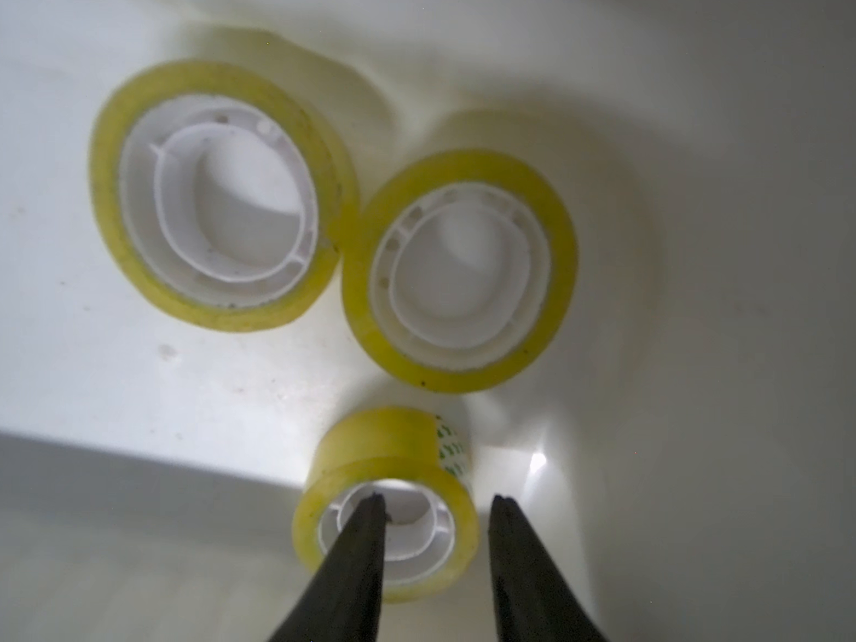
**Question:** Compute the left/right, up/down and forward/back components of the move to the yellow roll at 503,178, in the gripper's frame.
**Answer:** right by 1.0 cm; up by 7.7 cm; forward by 0.8 cm

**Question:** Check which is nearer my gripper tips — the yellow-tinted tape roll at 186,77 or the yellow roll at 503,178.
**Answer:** the yellow roll

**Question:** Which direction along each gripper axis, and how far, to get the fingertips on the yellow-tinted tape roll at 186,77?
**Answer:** left by 4.3 cm; up by 9.2 cm; forward by 0.7 cm

